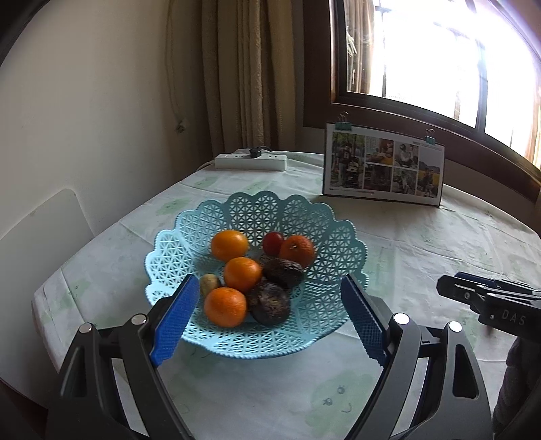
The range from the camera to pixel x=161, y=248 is 202 millimetres.
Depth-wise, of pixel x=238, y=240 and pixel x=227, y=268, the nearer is pixel x=227, y=268.
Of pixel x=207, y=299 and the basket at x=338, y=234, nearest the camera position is pixel x=207, y=299.
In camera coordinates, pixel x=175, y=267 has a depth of 207 millimetres.
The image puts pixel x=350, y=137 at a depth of 355 millimetres.
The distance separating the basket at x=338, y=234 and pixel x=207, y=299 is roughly 155 millimetres.
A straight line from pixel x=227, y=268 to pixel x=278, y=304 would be 61 millimetres long.
